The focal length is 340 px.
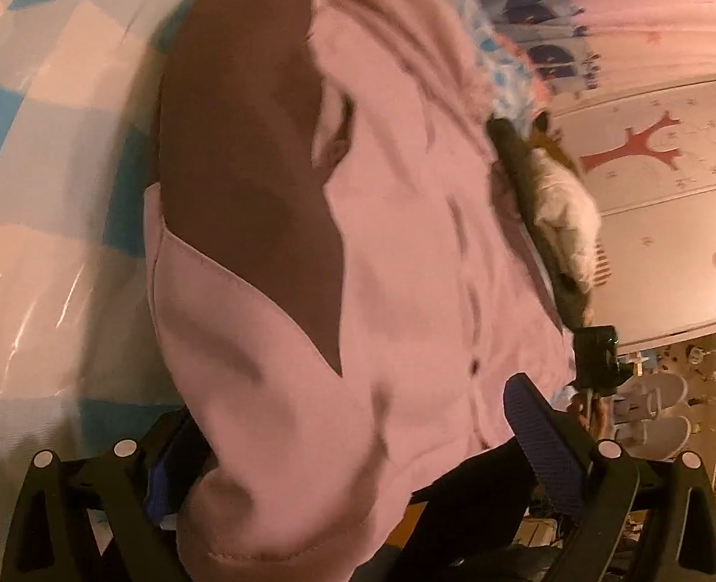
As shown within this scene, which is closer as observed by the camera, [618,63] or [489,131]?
[489,131]

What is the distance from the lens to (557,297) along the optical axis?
0.69m

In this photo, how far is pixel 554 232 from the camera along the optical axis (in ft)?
2.16

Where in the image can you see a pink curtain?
(699, 14)

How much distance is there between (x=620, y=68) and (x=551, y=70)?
14.70 inches

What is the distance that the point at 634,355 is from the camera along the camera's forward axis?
117.9cm

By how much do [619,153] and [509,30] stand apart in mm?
842

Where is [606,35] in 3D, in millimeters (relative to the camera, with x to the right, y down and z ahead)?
(1015, -1036, 803)

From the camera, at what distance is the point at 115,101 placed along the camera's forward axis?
115mm

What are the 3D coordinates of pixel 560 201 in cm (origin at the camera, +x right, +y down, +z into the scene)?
(45.6, -20.0, 65.6)

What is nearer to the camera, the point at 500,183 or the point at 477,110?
the point at 477,110

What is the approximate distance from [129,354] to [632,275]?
172.4cm

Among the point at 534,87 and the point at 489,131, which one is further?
the point at 534,87

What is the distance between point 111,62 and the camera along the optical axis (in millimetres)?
108

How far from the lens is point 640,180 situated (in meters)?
1.16

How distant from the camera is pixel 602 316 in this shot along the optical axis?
126.6 cm

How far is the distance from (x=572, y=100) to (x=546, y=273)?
1312mm

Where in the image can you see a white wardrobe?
(699, 209)

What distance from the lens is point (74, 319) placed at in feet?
0.33
